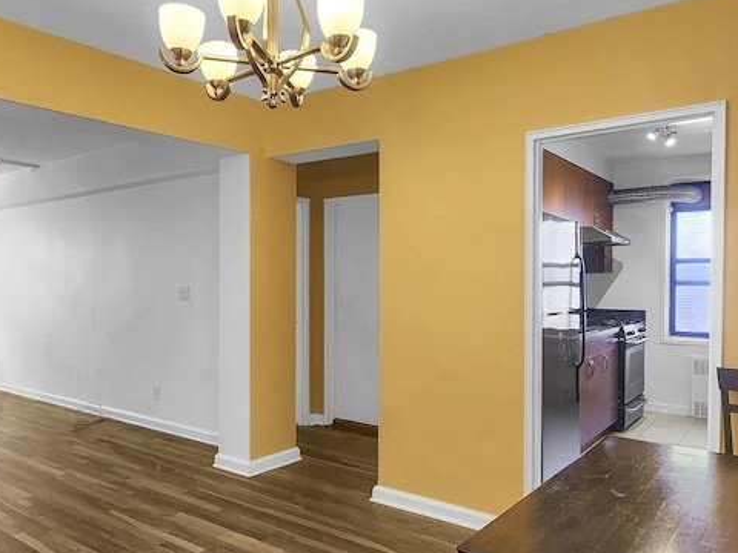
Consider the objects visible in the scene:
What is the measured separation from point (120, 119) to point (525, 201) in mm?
2220

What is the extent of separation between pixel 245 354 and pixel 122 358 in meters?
2.07

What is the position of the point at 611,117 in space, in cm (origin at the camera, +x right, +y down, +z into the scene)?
(113, -75, 280)

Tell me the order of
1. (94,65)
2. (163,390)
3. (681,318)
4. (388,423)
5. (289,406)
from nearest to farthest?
1. (94,65)
2. (388,423)
3. (289,406)
4. (163,390)
5. (681,318)

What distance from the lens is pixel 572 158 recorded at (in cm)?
489

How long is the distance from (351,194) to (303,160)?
108 centimetres

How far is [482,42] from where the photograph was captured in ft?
9.93

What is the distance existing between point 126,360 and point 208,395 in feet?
3.77

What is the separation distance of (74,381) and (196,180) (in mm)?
2704

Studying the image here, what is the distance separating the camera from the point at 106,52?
2.99 metres

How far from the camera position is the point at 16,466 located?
395cm

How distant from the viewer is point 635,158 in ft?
19.4

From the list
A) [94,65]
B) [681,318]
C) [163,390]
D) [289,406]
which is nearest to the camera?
[94,65]

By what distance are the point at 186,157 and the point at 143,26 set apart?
1651 mm

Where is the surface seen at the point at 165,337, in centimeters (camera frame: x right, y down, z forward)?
(-181, 54, 493)

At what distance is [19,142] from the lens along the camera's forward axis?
15.8 ft

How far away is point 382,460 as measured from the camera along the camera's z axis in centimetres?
347

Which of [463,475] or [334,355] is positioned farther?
[334,355]

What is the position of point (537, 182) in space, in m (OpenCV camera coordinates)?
(0.86, -0.48, 3.03)

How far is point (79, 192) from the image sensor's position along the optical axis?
5467mm

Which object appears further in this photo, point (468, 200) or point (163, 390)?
point (163, 390)

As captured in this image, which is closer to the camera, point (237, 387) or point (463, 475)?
point (463, 475)

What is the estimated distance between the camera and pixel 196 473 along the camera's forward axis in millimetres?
3885
